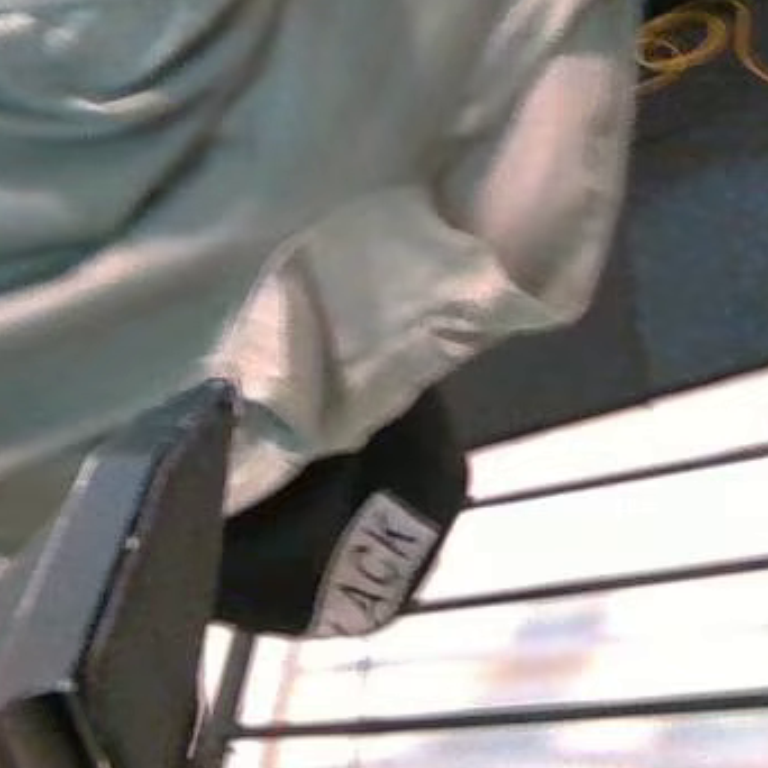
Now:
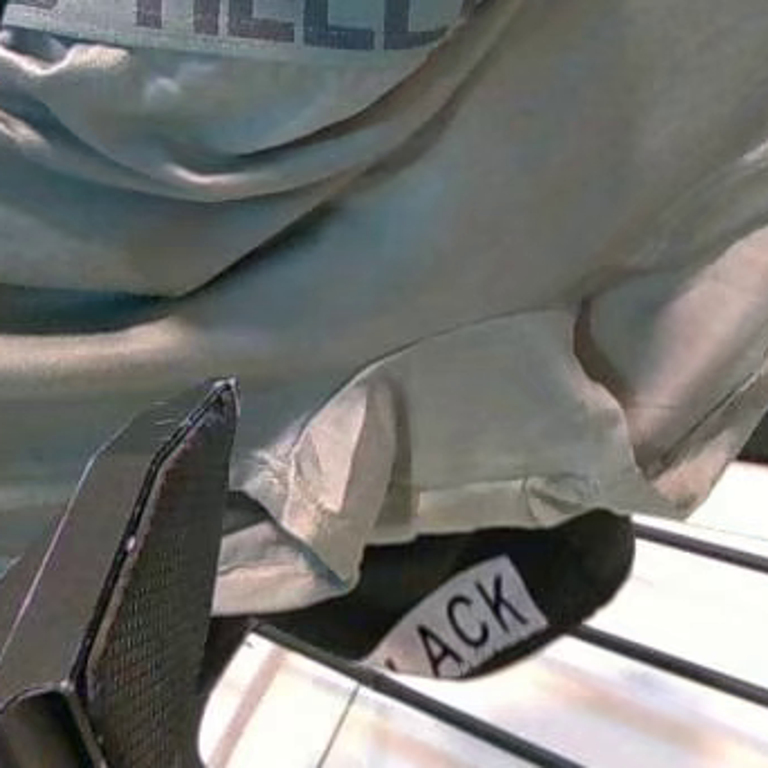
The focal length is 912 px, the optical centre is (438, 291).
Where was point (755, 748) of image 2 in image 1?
[716, 640]
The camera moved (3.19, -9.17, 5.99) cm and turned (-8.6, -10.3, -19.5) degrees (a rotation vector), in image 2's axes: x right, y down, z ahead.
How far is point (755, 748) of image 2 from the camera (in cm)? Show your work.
In image 1: (716, 640)
Lens distortion: small
With the camera's turn undone = (716, 640) rotated by (8.6, 10.3, 19.5) degrees = (769, 608)
Parallax in y = 608 - 748 = -140 px
Pixels from centre = 608 - 291 = 317 px
Depth = (focal length * move down - pixels from centre * move ahead) / parallax = (912 * (-9.17) - 317 * 5.99) / (-140) = (-8363.04 - 1898.83) / (-140) = -10261.87 / (-140) = 73.3 cm
